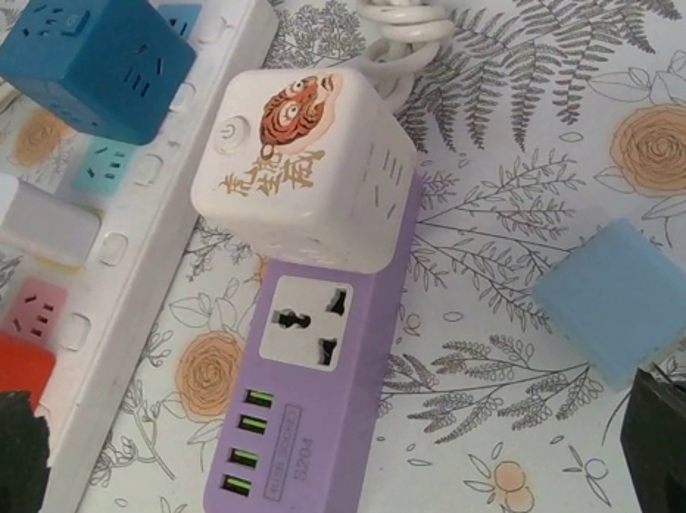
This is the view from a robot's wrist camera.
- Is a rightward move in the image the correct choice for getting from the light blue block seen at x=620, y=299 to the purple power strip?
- no
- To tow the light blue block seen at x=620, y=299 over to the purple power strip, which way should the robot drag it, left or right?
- left
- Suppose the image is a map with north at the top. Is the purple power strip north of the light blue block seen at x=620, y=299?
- no
